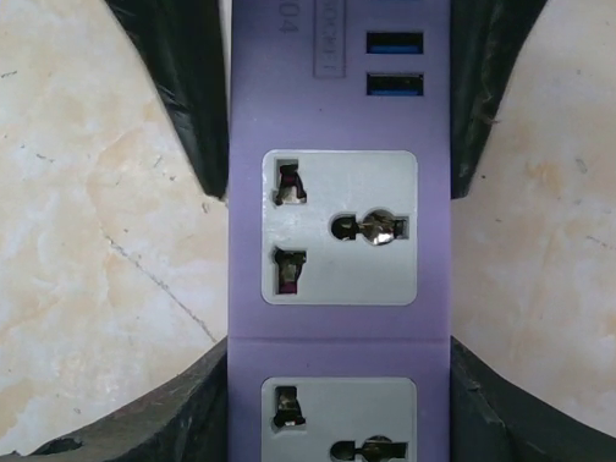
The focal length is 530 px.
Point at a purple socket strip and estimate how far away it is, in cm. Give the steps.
Pixel: (304, 104)
Edges: (230, 270), (450, 270)
Size in pixels = 450 − 230 = 220 px
Real size ≈ 4.7 cm
Depth = focal length × real size ÷ size in pixels = 530 × 4.7 ÷ 220 = 11.3 cm
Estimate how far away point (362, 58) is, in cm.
11.5
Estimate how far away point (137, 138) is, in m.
0.19
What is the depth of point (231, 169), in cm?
11.4
